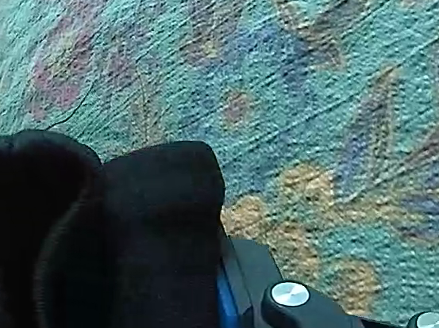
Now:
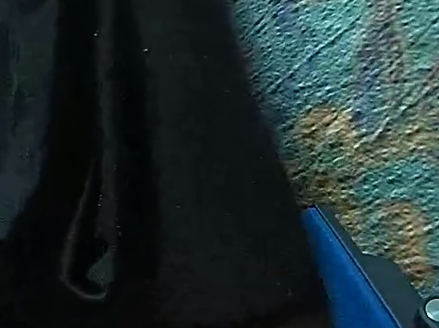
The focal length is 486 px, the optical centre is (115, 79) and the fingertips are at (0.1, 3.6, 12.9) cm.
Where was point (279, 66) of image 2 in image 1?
[279, 120]
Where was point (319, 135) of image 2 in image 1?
[299, 187]
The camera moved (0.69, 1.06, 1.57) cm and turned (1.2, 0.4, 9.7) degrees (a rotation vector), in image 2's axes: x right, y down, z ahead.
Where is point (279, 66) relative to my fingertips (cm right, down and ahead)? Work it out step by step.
Match in image 1: (279, 120)
Lens distortion: small
With the camera's turn undone = (279, 120) rotated by (-1.2, -0.4, -9.7) degrees = (281, 102)
Disparity in y = 102 − 66 = 36 px
Pixels from centre = 102 − 79 = 23 px
Depth = (focal length × move down − pixels from centre × move ahead) / disparity = (486 × 1.06 − 23 × 1.57) / 36 = (515.16 − 36.11) / 36 = 479.05 / 36 = 13.3 cm
Right of the camera ≈ 4.7 cm
Down from the camera ≈ -0.4 cm
From the fingertips = (right, down, depth) − fingertips = (4.7, -0.4, 13.3) − (0.1, 3.6, 12.9) = (4.6, -4.0, 0.4) cm
If I closed now, would that point be between the fingertips? no
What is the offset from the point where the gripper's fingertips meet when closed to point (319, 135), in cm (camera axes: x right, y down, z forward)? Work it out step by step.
Match in image 1: (299, 187)
Lens distortion: too large to triangulate
Depth ≈ 11.6 cm
Right of the camera ≈ 5.2 cm
Down from the camera ≈ 1.5 cm
From the fingertips = (right, down, depth) − fingertips = (5.2, 1.5, 11.6) − (0.1, 3.6, 12.9) = (5.1, -2.1, -1.3) cm
If I closed now, would that point be between the fingertips? no
